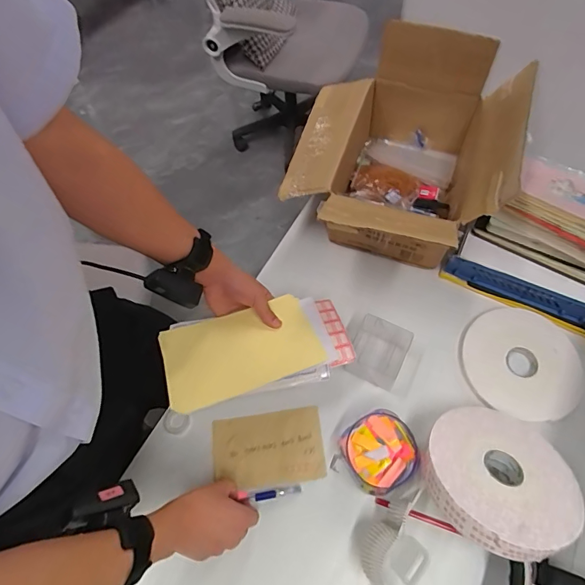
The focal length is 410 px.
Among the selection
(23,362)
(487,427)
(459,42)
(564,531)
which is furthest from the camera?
(459,42)

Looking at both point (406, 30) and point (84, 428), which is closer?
point (84, 428)

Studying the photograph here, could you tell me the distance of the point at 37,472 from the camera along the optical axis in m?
0.396

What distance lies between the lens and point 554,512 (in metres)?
0.475

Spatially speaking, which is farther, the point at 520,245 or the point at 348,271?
the point at 348,271

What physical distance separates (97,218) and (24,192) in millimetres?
162

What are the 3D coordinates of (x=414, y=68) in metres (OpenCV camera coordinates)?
(0.215, -0.392, 0.700)

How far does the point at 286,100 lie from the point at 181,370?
1436 millimetres

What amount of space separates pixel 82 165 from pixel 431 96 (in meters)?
0.614

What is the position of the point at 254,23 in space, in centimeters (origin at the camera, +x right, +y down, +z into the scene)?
(-10.6, -76.5, 114.9)

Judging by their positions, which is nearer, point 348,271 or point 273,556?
point 273,556

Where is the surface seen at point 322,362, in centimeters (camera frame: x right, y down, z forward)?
(4.3, 9.6, 57.9)

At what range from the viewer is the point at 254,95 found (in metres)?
1.874

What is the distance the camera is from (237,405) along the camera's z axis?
25.94 inches

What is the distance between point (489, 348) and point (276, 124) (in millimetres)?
1386

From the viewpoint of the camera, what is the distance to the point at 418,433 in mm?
612

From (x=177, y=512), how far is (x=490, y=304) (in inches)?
22.11

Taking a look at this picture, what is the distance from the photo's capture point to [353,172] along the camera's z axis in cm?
79.0

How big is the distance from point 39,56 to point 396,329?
526mm

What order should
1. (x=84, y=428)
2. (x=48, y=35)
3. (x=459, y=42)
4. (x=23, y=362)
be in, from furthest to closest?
(x=459, y=42), (x=84, y=428), (x=23, y=362), (x=48, y=35)

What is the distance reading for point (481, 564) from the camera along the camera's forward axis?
0.541m

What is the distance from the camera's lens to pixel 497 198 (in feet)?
1.798

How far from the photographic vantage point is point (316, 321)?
0.616m
